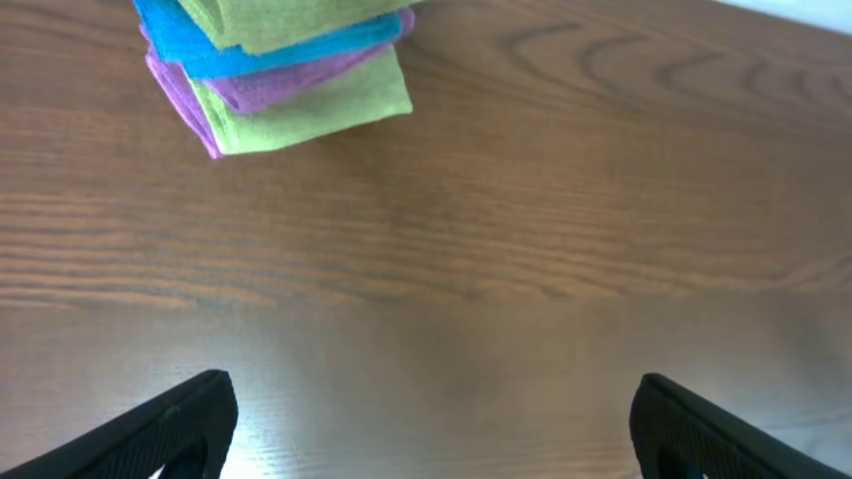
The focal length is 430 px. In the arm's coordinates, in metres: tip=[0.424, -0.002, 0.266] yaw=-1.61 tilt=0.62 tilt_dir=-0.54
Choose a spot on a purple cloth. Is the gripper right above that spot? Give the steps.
Purple cloth: at (288, 81)
Spot straight below the gripper: (318, 306)
Offset right in the picture ≈ -0.031 m
Offset up in the picture ≈ 0.154 m
Picture right, in the arm's axes = (cos(yaw), sin(yaw)) = (cos(-1.61), sin(-1.61)) = (-0.039, -0.999)
Picture up, in the arm's axes = (-sin(yaw), cos(yaw)) = (0.999, -0.039)
Move = offset right * picture right + offset up * picture up = -0.031 * (-0.039, -0.999) + 0.154 * (0.999, -0.039) = (0.155, 0.025) m
New position = tip + move = (0.424, -0.002) + (0.155, 0.025) = (0.579, 0.023) m
Distance to move = sqrt(0.155^2 + 0.025^2) = 0.157 m
Lined up (within 0.02 m)? 0.157 >= 0.02, so no
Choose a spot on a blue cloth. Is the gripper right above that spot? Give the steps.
Blue cloth: at (200, 49)
Spot straight below the gripper: (318, 306)
Offset right in the picture ≈ -0.081 m
Offset up in the picture ≈ 0.156 m
Picture right, in the arm's axes = (cos(yaw), sin(yaw)) = (cos(-1.61), sin(-1.61)) = (-0.039, -0.999)
Picture up, in the arm's axes = (-sin(yaw), cos(yaw)) = (0.999, -0.039)
Move = offset right * picture right + offset up * picture up = -0.081 * (-0.039, -0.999) + 0.156 * (0.999, -0.039) = (0.159, 0.075) m
New position = tip + move = (0.424, -0.002) + (0.159, 0.075) = (0.583, 0.073) m
Distance to move = sqrt(0.159^2 + 0.075^2) = 0.176 m
Lined up (within 0.02 m)? 0.176 >= 0.02, so no
